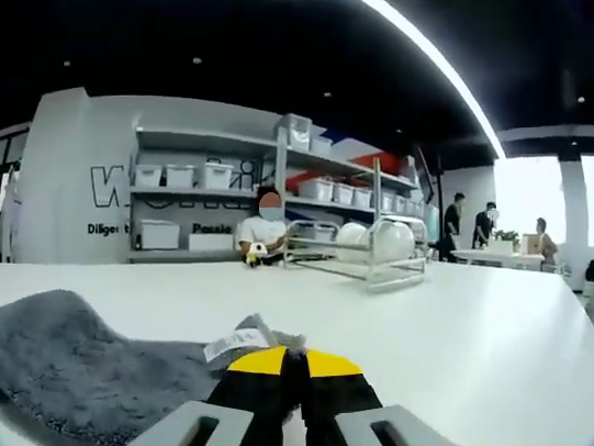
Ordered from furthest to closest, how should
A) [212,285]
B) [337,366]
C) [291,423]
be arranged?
[212,285]
[291,423]
[337,366]

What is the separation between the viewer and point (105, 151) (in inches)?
73.68

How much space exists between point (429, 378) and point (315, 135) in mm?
3617

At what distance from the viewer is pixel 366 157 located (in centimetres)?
404.7

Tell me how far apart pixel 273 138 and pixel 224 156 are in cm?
64.1

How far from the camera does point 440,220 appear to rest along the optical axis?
57.35 inches

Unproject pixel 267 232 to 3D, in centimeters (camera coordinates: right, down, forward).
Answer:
(-23.6, 7.4, 185.2)

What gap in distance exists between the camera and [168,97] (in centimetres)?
228.5

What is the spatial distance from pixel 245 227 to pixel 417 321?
65.03 inches

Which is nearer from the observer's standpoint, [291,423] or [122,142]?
[291,423]

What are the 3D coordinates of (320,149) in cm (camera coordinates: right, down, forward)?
(28.2, -89.1, 272.5)

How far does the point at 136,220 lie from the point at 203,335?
2444 mm

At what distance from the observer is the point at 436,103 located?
2816 millimetres

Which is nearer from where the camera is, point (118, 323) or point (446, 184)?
point (118, 323)

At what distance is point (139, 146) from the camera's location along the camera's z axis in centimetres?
200.5

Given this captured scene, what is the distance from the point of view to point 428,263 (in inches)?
40.57

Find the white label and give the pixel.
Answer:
(224, 348)

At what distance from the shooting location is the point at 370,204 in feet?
10.460
